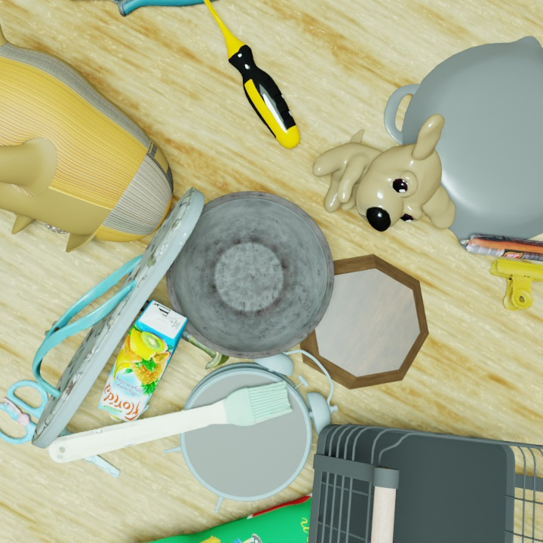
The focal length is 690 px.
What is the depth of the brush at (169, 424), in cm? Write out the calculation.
Edges: (47, 447), (289, 400)
Physical size across the line of sight: about 21.6 cm
Apparent size = sqrt((289 - 47)^2 + (447 - 400)^2) = 247 px
Depth = focal length * physical size / apparent size = 690 * 21.6 / 247 = 60.3 cm
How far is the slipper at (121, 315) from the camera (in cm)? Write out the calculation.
Edges: (200, 191), (34, 445)
Physical size across the line of sight: about 25.8 cm
Apparent size = sqrt((200 - 34)^2 + (445 - 191)^2) = 303 px
Depth = focal length * physical size / apparent size = 690 * 25.8 / 303 = 58.8 cm
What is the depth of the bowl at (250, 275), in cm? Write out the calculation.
Edges: (165, 276), (333, 276)
Physical size across the line of sight: about 15.3 cm
Apparent size = 333 - 165 = 168 px
Depth = focal length * physical size / apparent size = 690 * 15.3 / 168 = 62.8 cm
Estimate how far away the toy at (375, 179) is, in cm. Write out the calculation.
Edges: (312, 172), (441, 172)
Physical size across the line of sight: about 11.6 cm
Apparent size = 441 - 312 = 129 px
Depth = focal length * physical size / apparent size = 690 * 11.6 / 129 = 62.0 cm
